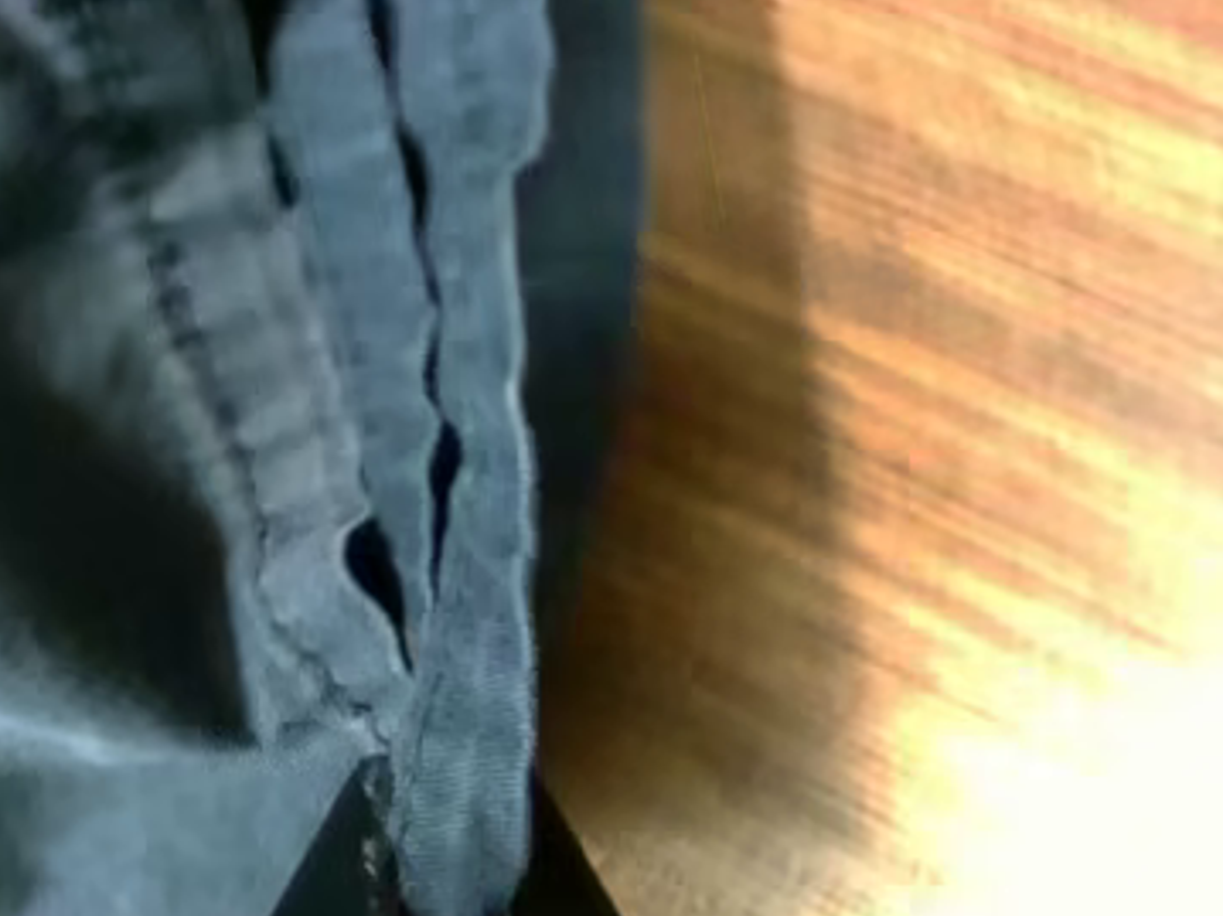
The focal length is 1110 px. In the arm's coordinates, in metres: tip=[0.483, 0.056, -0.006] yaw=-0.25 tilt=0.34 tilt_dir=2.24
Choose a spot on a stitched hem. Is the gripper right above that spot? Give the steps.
Stitched hem: at (468, 580)
Where the gripper would land: (473, 785)
Gap right in the image ≈ 0.000 m
Gap up in the image ≈ 0.021 m
Image right, in the arm's axes = (cos(yaw), sin(yaw)) = (cos(-0.25), sin(-0.25)) = (0.969, -0.247)
Image up, in the arm's axes = (-sin(yaw), cos(yaw)) = (0.247, 0.969)
Move = gap right × image right + gap up × image up = 0.000 × (0.969, -0.247) + 0.021 × (0.247, 0.969) = (0.005, 0.020) m
New position = tip + move = (0.483, 0.056) + (0.005, 0.020) = (0.488, 0.076) m
Length of the move = √(0.005² + 0.020²) = 0.021 m
Lined up (within 0.02 m)? 0.021 ≥ 0.02, so no
